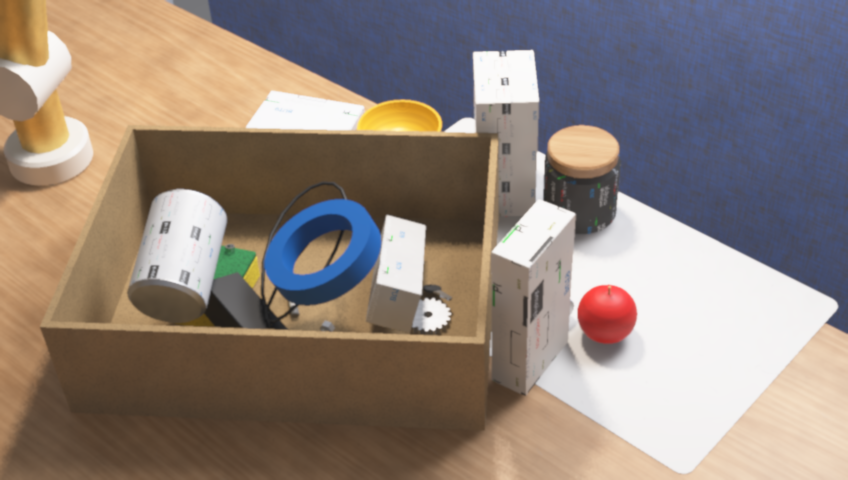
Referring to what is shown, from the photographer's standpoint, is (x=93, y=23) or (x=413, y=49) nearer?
(x=93, y=23)

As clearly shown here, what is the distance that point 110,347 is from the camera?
110.9 centimetres

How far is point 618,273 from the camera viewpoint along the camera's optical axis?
1.291 meters

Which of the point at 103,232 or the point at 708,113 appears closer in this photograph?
the point at 103,232

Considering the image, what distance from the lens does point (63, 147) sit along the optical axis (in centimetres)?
143.5

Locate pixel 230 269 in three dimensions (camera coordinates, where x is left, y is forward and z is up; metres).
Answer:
(0.200, 1.263, -0.031)

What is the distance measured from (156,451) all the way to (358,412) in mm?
192

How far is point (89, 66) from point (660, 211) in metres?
0.828

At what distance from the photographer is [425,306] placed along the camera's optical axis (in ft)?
4.100

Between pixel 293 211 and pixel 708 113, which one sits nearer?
pixel 293 211

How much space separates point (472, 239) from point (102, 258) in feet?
1.285

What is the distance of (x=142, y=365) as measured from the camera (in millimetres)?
1122

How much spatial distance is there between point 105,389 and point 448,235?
40.6 centimetres

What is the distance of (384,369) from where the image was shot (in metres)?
1.097

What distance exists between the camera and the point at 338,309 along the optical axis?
4.146ft

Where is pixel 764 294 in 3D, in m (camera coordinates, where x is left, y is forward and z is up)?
(-0.351, 1.259, -0.056)

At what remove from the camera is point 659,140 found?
1.708m
